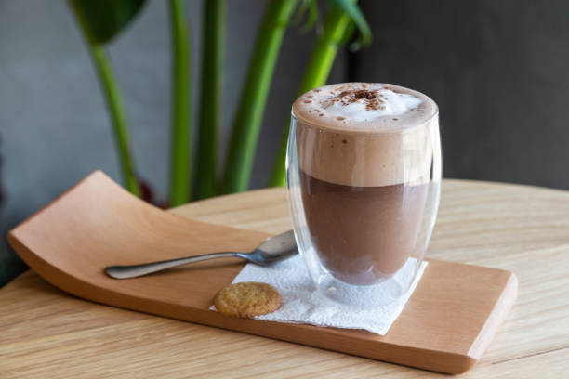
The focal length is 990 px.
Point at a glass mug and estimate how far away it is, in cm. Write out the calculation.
Location: (363, 203)
Opposite edges: (364, 306), (377, 84)
Apparent size = sqrt((377 - 364)^2 + (306 - 84)^2) = 222 px
Real size: about 12.3 cm
Depth = focal length * real size / apparent size = 990 * 12.3 / 222 = 54.9 cm
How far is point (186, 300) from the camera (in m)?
0.561
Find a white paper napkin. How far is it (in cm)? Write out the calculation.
Location: (322, 306)
Opposite edges: (232, 281), (403, 306)
Apparent size = sqrt((403 - 232)^2 + (306 - 281)^2) = 173 px
Real size: about 9.7 cm
Depth = focal length * real size / apparent size = 990 * 9.7 / 173 = 55.5 cm
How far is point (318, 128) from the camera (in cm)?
52.8
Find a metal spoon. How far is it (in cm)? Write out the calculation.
Location: (256, 256)
Opposite edges: (107, 273), (295, 245)
Apparent size = sqrt((295 - 107)^2 + (273 - 245)^2) = 190 px
Real size: about 11.6 cm
Depth = focal length * real size / apparent size = 990 * 11.6 / 190 = 60.4 cm
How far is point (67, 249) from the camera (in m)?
0.610
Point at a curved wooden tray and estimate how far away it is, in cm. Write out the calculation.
Location: (191, 291)
Opposite edges: (12, 231), (492, 332)
Apparent size = sqrt((492 - 12)^2 + (332 - 231)^2) = 491 px
Real size: about 28.7 cm
Depth = focal length * real size / apparent size = 990 * 28.7 / 491 = 57.9 cm
